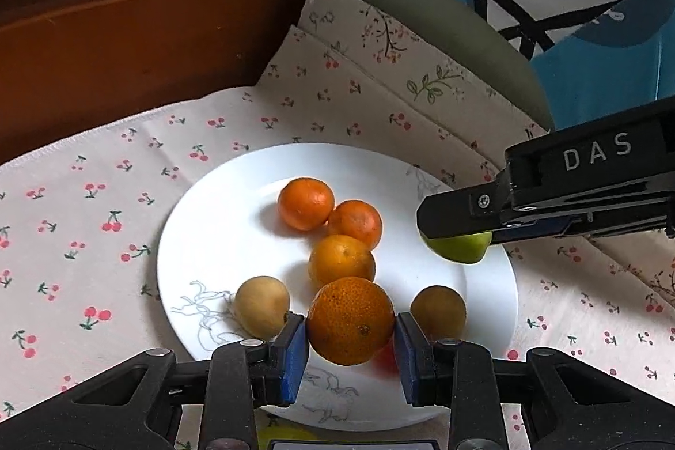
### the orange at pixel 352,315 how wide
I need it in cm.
Roughly 3.0 cm

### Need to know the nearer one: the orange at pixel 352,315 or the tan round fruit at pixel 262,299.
The orange

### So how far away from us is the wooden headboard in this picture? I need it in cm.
Roughly 21.7 cm

